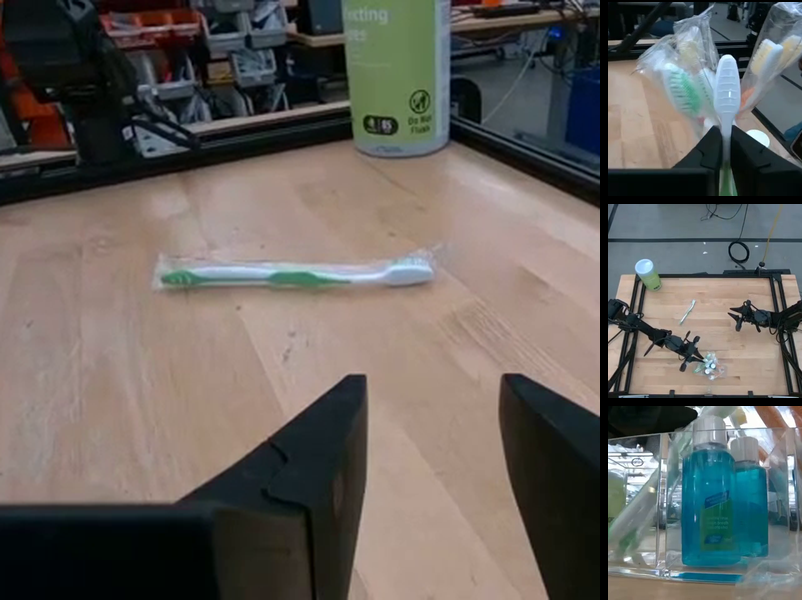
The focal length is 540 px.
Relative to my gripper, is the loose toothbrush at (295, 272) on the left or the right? Left.
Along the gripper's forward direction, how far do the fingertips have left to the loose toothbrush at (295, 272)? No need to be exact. 25 cm.
